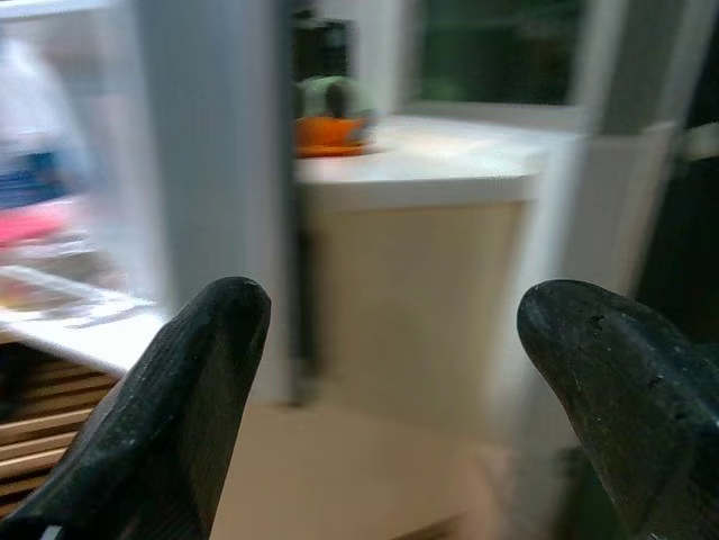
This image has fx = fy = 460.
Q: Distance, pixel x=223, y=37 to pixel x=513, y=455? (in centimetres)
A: They're about 79.7 centimetres apart.
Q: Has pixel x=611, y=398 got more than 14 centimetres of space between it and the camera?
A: nope
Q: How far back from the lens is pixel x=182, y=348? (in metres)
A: About 0.068 metres.
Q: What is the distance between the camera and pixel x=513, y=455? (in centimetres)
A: It's 80.0 centimetres away.
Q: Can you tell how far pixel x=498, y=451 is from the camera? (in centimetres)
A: Approximately 79.6 centimetres.
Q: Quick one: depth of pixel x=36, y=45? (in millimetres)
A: The depth is 317 millimetres.
